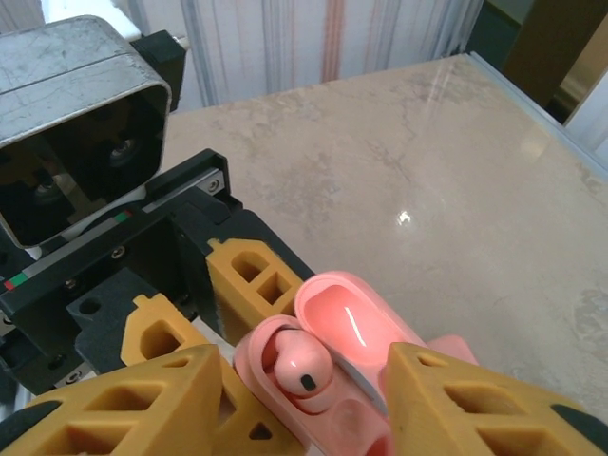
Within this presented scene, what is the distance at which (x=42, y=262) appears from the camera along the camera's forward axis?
11.3cm

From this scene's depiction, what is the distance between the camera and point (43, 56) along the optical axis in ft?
0.230

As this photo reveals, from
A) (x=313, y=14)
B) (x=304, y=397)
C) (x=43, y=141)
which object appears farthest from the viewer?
(x=313, y=14)

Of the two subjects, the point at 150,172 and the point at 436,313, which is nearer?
the point at 150,172

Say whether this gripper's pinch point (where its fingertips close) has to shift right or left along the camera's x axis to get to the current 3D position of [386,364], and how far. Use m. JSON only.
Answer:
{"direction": "right", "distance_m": 0.022}

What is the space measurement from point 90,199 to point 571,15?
1554mm

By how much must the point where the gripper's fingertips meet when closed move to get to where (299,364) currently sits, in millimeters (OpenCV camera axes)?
(-1, 1, 1)

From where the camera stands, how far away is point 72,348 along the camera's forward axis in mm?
128

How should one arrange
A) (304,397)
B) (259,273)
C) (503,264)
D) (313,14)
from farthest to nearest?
(313,14) > (503,264) > (259,273) > (304,397)

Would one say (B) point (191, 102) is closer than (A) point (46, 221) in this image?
No

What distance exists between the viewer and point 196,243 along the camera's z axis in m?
0.125

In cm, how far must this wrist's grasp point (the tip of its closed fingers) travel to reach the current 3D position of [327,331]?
1.4

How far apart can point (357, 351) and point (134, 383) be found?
58 mm

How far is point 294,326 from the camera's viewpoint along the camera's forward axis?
0.108m

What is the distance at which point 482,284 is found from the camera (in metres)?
0.407

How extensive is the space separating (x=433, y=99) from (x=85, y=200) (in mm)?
608

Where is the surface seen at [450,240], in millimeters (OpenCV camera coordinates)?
(176, 18, 440)

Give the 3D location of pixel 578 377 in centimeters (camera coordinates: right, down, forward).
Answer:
(26.1, 14.3, 35.0)

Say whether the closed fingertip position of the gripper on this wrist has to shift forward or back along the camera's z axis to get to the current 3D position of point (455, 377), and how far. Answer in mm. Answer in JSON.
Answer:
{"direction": "back", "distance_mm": 21}

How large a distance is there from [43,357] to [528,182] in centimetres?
54.9

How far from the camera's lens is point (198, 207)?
0.134 meters

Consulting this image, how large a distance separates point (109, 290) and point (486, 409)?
103mm

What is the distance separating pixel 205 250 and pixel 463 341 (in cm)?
30.9

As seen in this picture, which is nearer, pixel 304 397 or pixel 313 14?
pixel 304 397

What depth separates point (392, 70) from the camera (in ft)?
2.120

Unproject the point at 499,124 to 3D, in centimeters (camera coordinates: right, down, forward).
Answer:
(30.1, -15.4, 56.7)

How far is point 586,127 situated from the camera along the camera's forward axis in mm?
607
